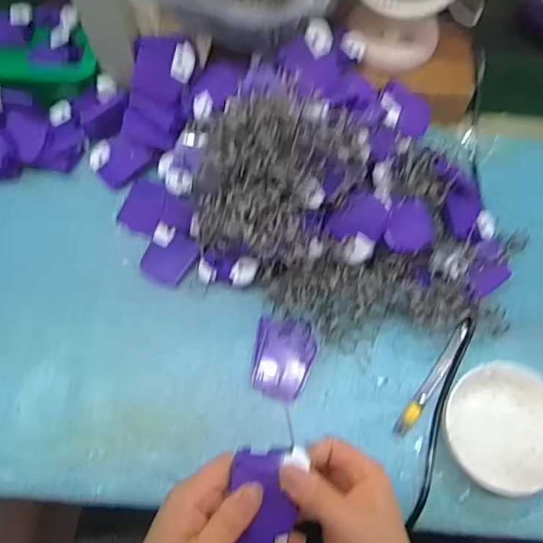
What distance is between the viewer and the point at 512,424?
46.2 cm

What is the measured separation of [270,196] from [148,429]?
0.783ft

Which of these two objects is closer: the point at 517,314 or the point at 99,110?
the point at 517,314

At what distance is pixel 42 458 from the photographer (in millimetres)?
482

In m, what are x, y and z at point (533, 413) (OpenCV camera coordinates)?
(0.232, 0.126, 0.465)

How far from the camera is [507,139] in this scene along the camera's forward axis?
23.22 inches

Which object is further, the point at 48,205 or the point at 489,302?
the point at 48,205

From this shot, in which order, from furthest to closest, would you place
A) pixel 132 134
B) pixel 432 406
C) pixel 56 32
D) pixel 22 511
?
pixel 22 511
pixel 56 32
pixel 132 134
pixel 432 406

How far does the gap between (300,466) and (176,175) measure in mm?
312

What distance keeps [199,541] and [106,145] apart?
1.347ft

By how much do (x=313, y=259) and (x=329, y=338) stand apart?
79mm

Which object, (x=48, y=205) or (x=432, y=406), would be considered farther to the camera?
(x=48, y=205)

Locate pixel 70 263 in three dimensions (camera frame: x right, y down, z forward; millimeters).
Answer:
(-206, -8, 553)

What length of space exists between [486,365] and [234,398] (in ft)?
0.78

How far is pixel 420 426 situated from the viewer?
1.578 feet

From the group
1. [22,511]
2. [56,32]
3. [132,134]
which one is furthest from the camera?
[22,511]

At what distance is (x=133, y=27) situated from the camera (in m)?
0.54

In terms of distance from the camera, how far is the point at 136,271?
1.773 feet

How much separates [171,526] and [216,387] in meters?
0.16

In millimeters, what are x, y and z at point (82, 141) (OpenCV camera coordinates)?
(-206, -142, 583)

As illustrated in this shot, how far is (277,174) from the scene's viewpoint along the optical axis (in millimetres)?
469

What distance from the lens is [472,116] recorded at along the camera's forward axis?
0.59m

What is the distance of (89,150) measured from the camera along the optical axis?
1.930 ft
